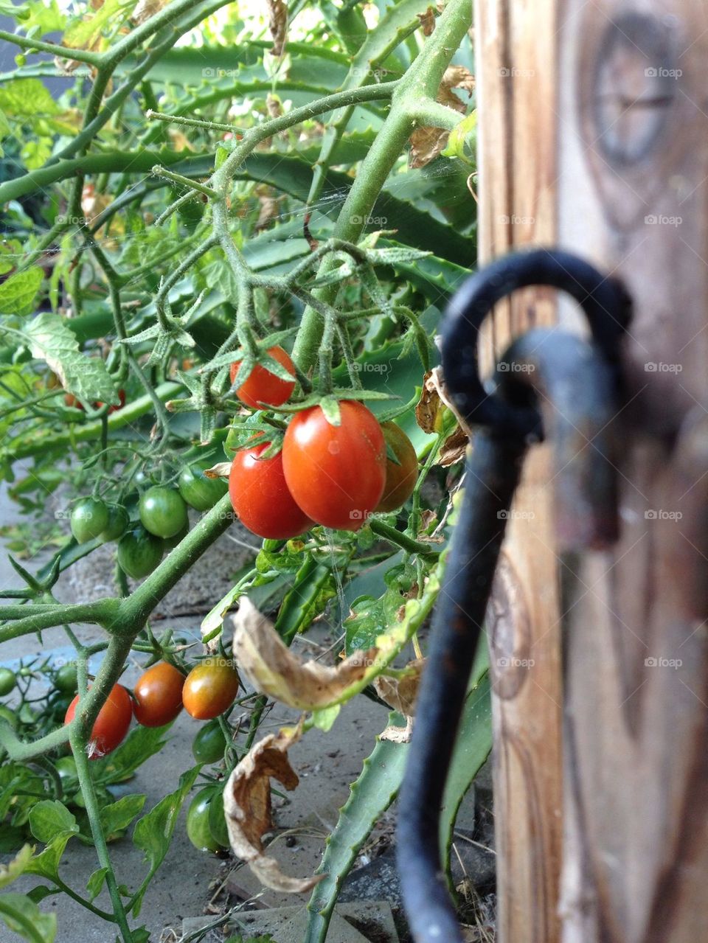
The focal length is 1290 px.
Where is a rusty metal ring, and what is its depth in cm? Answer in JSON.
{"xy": [495, 289], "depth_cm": 23.0}
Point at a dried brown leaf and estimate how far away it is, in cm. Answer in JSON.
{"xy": [259, 810], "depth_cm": 32.6}
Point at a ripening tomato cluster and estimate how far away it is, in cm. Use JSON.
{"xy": [318, 464], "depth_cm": 33.3}
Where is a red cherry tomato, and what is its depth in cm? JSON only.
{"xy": [335, 465], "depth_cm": 33.2}
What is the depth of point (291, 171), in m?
0.55
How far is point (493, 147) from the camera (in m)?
0.25
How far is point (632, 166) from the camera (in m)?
0.23
